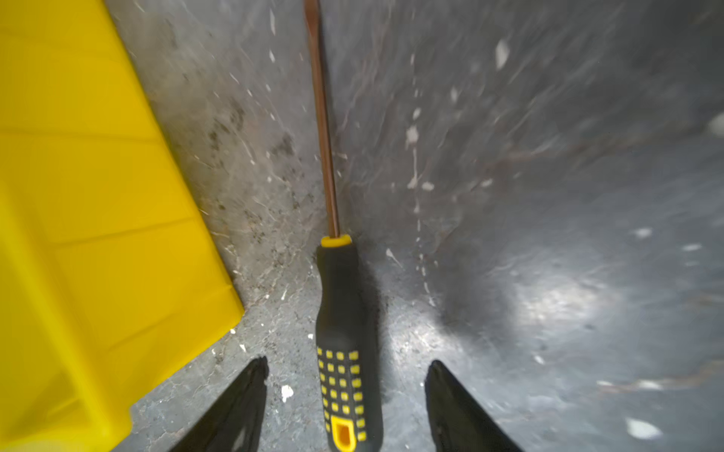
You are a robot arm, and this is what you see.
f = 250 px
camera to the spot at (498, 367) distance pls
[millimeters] About 107 mm
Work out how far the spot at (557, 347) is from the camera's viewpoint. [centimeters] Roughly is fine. About 10 cm
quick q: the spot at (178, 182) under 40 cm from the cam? Yes
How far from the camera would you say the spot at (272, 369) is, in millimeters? About 157 mm
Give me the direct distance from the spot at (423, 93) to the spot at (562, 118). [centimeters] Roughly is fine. About 5 cm
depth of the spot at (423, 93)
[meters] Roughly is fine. About 0.10 m
